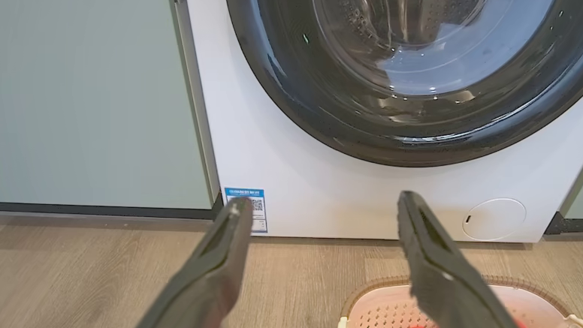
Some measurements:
[request] Depth estimate for the spot at pixel (131,286), please.
[reply] 0.678 m.
[request] Estimate, in the real 3D scene, the distance from the spot at pixel (31,104) to the spot at pixel (42,110).
[reply] 0.016 m.
[request] How far does the spot at pixel (131,286) sit from the spot at pixel (445,191)?
[reply] 0.569 m.
[request] Depth reading at the spot at pixel (42,110)?
[reply] 0.589 m.
[request] is the spot at pixel (445,191) closer than 0.42 m to the camera
Write 1 for yes and 0 for no.
[reply] 0
